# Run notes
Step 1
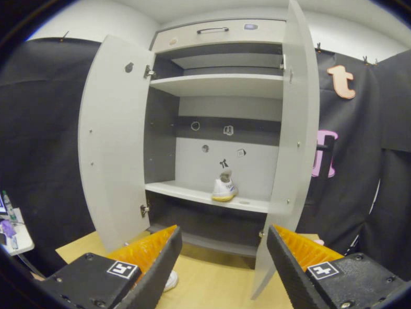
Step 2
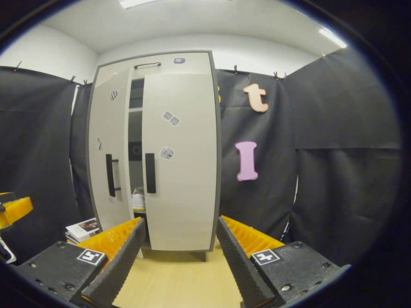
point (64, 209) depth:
676 millimeters
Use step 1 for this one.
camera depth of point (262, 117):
691 millimeters
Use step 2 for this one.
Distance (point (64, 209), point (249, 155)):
1497 millimeters
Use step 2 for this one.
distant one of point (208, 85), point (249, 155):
point (249, 155)
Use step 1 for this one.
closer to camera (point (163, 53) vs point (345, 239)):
point (163, 53)
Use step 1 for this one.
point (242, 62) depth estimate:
614 millimeters
